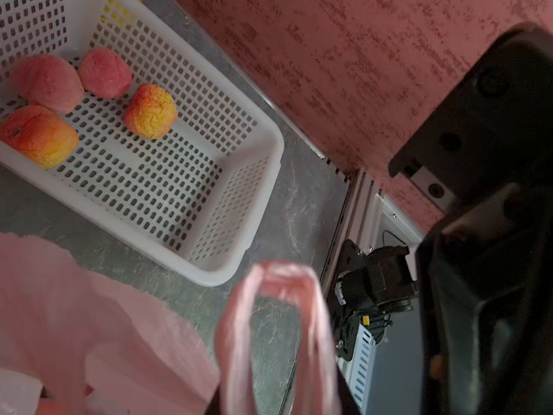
- Report the distance the white basket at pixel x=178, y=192 lies ahead of the fingertips along the gripper's heading. (Unit: centimeters) Leave out the unit.
= 34.4
- The white basket sits on which side of the fingers, left or right?
= left
